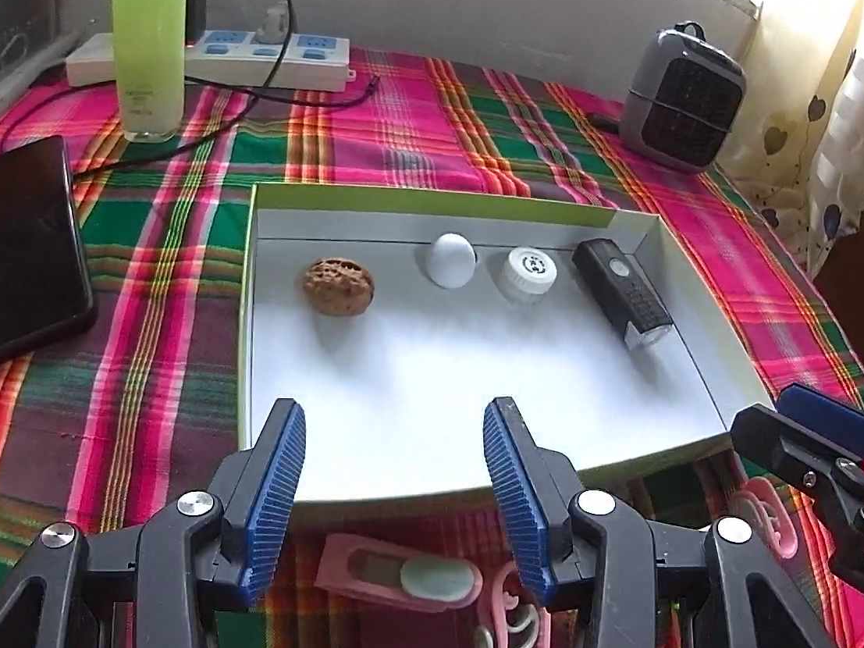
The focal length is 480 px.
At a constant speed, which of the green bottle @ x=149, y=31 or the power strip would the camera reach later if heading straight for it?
the power strip
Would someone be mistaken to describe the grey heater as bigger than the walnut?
no
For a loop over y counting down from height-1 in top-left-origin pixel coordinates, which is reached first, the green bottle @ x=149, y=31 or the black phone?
the black phone
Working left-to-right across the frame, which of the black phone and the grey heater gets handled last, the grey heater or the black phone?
the grey heater
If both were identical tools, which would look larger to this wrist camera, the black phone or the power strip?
the black phone
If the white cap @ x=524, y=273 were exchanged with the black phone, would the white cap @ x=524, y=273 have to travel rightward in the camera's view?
no
